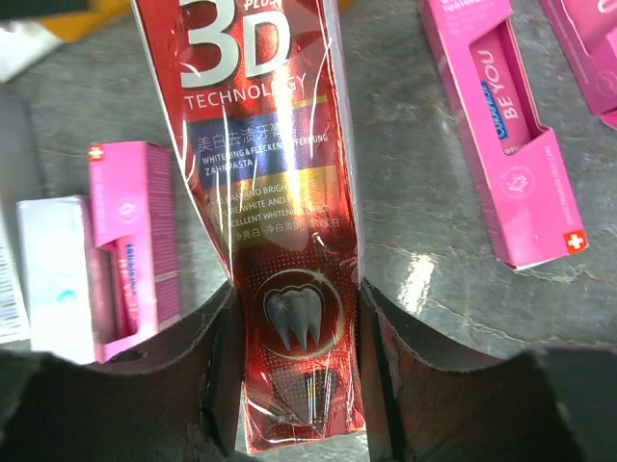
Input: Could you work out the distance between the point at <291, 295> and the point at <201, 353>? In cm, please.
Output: 5.2 cm
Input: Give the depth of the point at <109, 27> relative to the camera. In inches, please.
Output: 10.2 in
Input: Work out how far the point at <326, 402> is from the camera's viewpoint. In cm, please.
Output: 13.1 cm
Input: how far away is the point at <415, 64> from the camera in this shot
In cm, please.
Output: 22.5 cm
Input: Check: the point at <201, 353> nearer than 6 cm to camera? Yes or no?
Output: No
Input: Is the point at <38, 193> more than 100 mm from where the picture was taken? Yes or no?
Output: Yes
